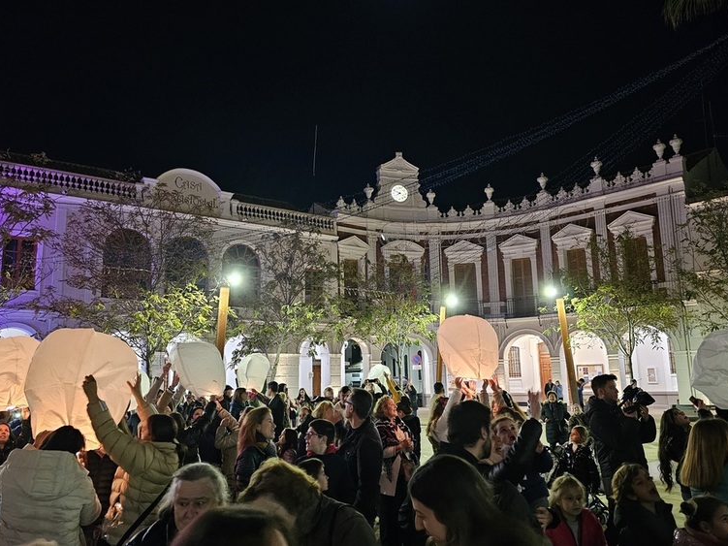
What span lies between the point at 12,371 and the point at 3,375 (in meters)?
0.08

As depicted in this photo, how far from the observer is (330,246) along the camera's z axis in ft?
102

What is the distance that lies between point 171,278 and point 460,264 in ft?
56.0

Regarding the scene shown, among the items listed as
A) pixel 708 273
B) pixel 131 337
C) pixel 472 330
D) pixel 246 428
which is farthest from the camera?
pixel 708 273

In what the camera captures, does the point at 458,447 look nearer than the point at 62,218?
Yes

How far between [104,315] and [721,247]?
70.1 ft

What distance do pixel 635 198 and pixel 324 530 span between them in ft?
96.8

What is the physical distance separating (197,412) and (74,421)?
5.53 m

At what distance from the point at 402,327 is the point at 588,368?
1134 centimetres

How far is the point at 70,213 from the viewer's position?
23394mm

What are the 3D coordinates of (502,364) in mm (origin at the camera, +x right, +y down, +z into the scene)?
(7143, 4696, 32916)

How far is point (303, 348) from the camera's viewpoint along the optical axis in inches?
1202

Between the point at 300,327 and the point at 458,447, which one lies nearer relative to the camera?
the point at 458,447

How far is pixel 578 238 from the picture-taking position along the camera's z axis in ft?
101

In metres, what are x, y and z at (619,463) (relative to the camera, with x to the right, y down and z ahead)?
(2.76, 2.05, 6.91)

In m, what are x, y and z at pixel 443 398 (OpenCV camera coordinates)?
(0.89, 1.39, 7.11)

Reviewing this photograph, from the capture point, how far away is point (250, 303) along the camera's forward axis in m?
26.2

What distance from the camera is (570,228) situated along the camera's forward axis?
3101cm

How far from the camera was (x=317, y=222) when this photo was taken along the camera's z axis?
31026 mm

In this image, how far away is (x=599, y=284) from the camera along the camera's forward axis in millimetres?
26065

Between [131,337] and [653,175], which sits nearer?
[131,337]

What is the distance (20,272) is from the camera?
21.4 m

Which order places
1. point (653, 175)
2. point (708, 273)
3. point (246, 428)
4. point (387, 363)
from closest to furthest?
point (246, 428) < point (708, 273) < point (653, 175) < point (387, 363)
